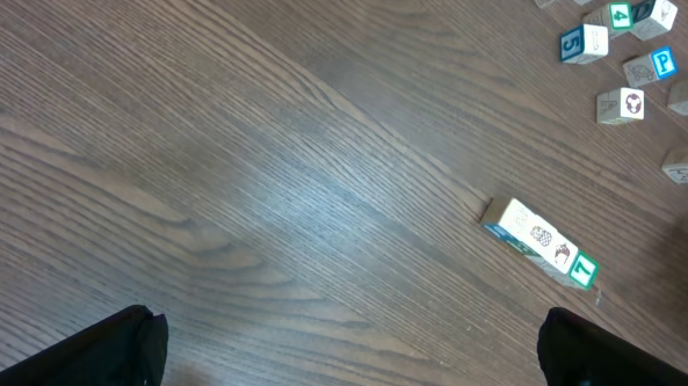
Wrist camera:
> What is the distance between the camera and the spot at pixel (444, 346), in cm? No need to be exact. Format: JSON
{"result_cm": 36}
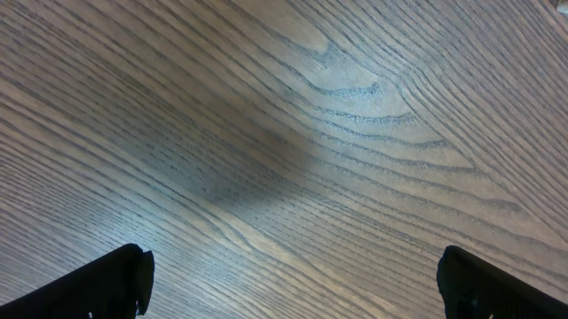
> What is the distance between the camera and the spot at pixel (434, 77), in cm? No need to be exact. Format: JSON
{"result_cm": 18}
